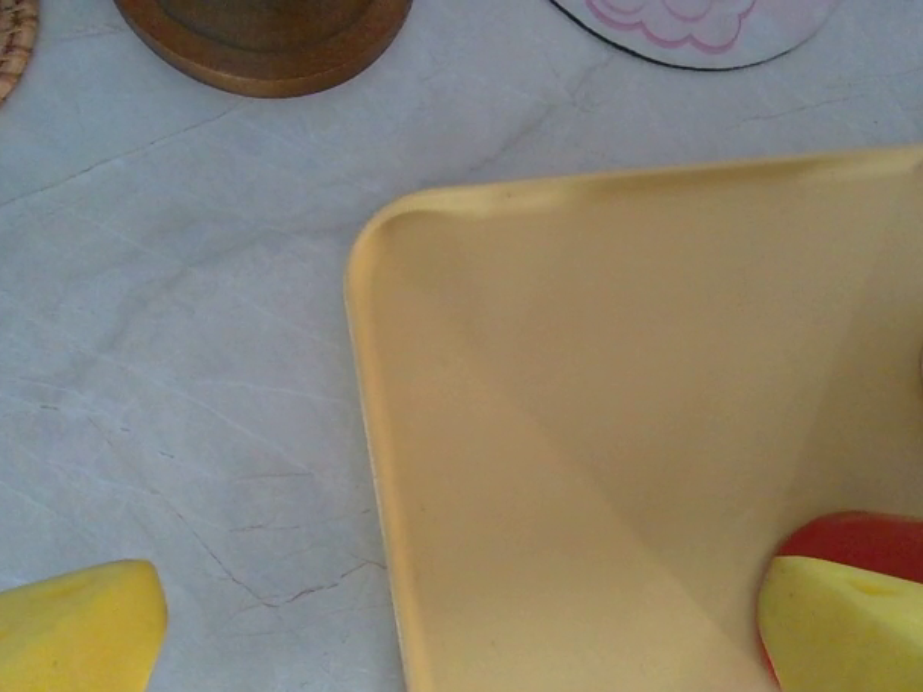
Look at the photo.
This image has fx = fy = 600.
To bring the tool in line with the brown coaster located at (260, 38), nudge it left.
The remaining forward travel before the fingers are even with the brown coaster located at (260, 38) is 16 cm.
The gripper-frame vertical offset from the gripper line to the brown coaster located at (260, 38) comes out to 8 cm up.
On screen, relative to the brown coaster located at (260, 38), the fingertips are lower.
